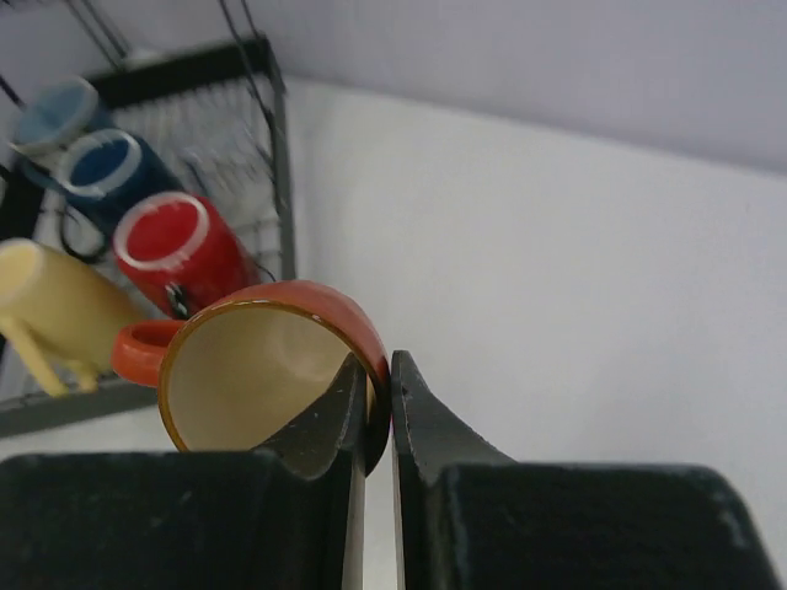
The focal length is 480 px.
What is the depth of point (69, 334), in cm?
35.8
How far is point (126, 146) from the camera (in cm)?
42.3
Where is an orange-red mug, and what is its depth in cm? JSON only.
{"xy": [236, 369], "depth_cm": 15.7}
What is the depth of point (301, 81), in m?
0.611
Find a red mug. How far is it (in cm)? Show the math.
Position in the image: (176, 248)
Edge pixels: (138, 288), (224, 223)
Size in pixels = sqrt((224 - 138)^2 + (288 - 223)^2) = 108 px
Physical size: about 8.0 cm
Distance from the camera = focal length * physical size / size in pixels = 480 * 8.0 / 108 = 35.6 cm
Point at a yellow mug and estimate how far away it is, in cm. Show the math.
Position in the image: (64, 314)
Edge pixels: (21, 358), (83, 263)
Size in pixels = sqrt((83 - 21)^2 + (358 - 263)^2) = 113 px
Physical size: about 8.0 cm
Distance from the camera = focal length * physical size / size in pixels = 480 * 8.0 / 113 = 34.0 cm
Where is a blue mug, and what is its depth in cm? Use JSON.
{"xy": [111, 171], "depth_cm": 41.5}
